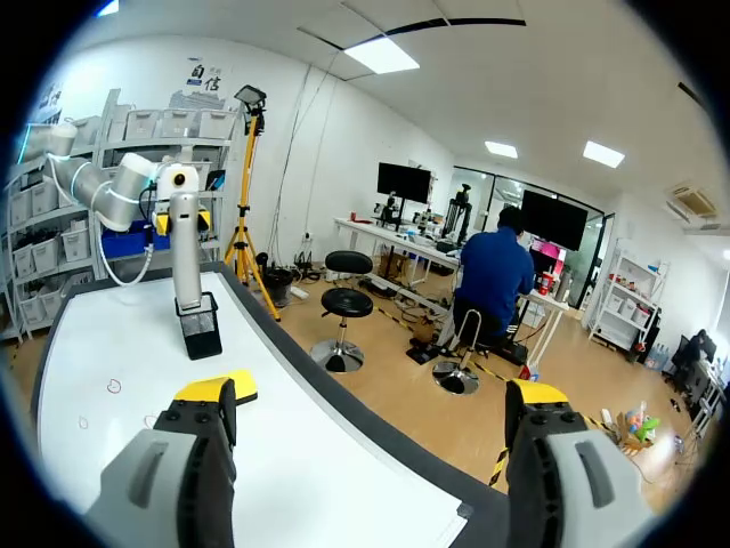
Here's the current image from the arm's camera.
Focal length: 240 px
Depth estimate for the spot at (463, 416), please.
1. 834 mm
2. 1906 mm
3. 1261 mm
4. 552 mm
3
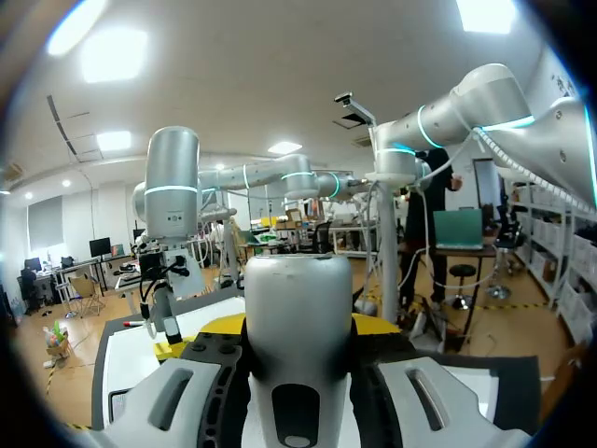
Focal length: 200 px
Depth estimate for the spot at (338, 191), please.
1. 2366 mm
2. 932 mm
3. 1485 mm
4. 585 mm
2
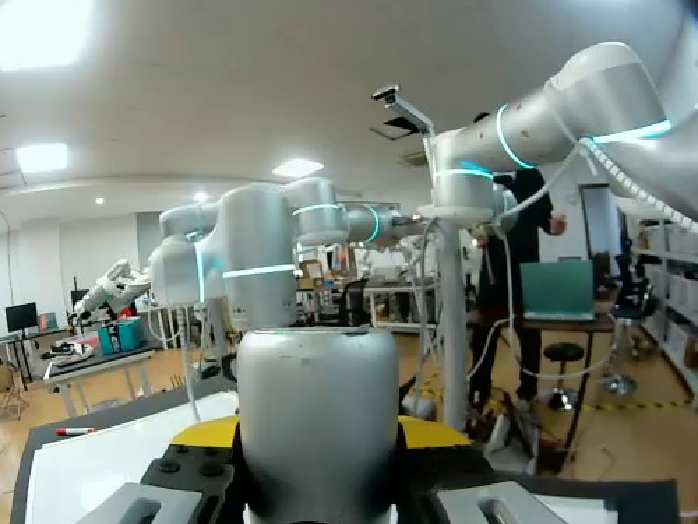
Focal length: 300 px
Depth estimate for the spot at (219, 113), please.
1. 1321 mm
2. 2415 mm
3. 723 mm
2
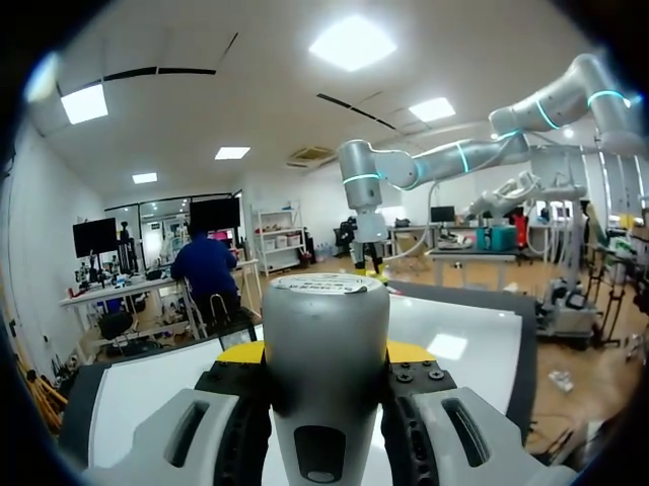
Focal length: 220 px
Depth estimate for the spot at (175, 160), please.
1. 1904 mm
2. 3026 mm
2
